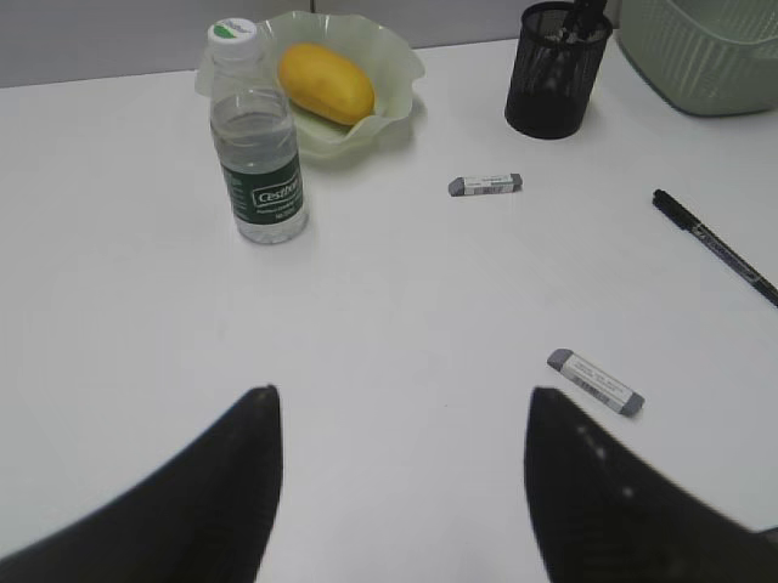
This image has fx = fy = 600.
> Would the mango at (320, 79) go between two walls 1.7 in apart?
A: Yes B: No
B
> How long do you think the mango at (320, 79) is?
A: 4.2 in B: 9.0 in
A
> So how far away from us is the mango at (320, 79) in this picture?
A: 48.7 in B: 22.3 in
B
